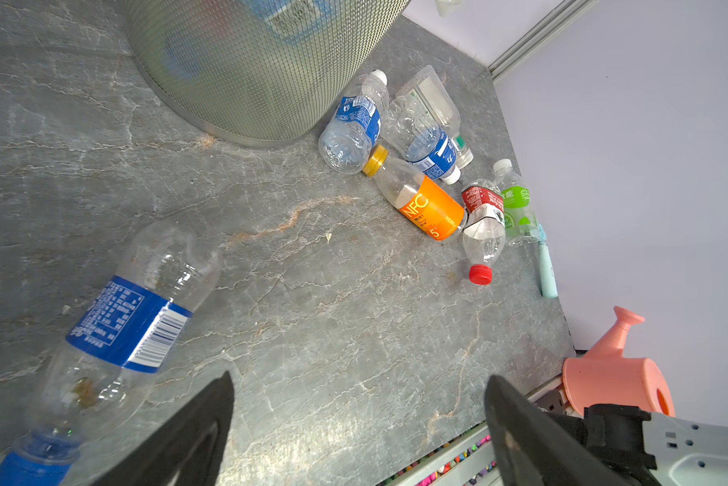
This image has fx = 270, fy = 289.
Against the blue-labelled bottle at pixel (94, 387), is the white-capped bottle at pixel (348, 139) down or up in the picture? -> up
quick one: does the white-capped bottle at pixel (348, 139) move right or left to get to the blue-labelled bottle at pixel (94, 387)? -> left
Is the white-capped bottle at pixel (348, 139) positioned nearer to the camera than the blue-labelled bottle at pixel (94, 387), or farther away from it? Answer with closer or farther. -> farther
